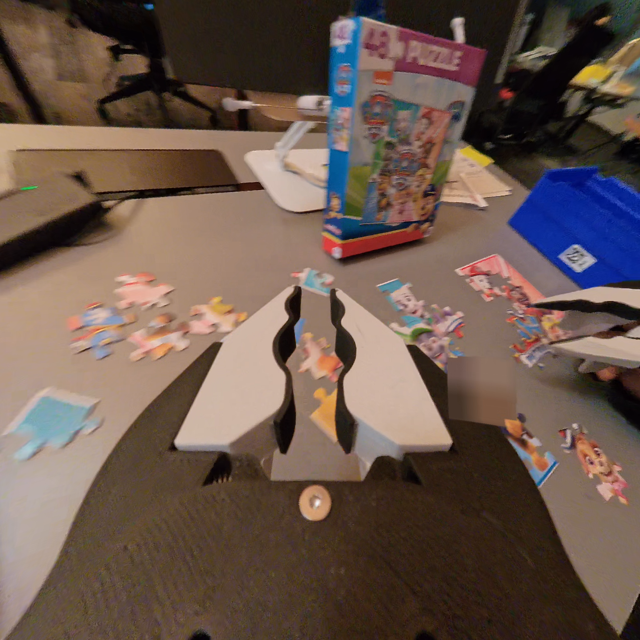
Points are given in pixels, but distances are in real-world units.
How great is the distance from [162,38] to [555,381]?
0.53 m

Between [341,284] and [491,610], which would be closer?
[491,610]

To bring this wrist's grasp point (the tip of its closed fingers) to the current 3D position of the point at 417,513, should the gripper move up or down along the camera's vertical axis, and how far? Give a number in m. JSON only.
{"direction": "down", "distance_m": 0.050}

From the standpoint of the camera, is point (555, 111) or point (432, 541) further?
point (555, 111)

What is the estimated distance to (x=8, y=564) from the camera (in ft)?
0.51

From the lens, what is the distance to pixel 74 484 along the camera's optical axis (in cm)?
18.1

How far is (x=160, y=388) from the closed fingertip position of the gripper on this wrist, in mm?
168

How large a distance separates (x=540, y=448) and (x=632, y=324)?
0.16 meters

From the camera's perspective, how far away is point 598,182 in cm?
55.0

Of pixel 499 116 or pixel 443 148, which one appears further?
pixel 499 116

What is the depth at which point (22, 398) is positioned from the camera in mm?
199

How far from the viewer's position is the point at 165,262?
0.971 ft

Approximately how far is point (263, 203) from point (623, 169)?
556.5cm

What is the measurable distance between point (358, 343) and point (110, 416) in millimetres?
216

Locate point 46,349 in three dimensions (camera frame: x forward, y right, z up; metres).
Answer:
(0.221, -0.225, -0.024)

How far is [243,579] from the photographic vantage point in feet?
0.14

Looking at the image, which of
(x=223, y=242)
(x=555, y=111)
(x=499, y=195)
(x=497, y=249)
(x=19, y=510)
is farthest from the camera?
(x=555, y=111)

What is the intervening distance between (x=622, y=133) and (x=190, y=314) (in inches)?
285.31

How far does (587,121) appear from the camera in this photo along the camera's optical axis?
15.632 ft

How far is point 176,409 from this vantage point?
0.236ft

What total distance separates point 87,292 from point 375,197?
320 mm

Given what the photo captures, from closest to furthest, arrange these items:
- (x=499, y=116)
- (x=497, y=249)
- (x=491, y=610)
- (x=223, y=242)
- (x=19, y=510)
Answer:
(x=491, y=610) < (x=19, y=510) < (x=223, y=242) < (x=497, y=249) < (x=499, y=116)

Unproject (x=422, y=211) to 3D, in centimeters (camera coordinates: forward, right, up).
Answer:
(38.0, 14.5, 15.4)

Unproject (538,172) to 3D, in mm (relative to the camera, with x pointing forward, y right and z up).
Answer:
(2903, 2366, 1598)

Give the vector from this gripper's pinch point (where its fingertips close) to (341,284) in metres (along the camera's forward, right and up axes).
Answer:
(0.189, 0.028, 0.030)

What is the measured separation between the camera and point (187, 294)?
0.28m

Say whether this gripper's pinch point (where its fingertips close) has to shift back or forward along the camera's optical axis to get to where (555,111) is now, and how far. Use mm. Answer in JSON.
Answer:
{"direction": "forward", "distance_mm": 3510}
